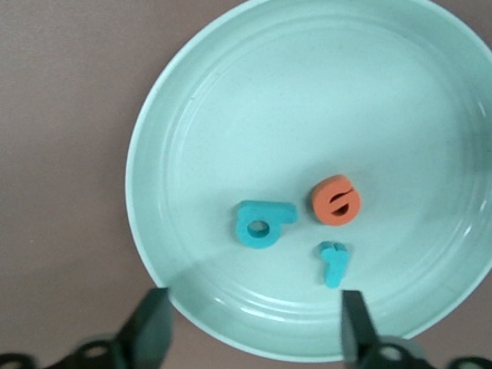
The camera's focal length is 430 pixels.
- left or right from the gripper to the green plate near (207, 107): left
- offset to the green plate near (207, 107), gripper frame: left 0.027 m / up 0.076 m / forward 0.056 m
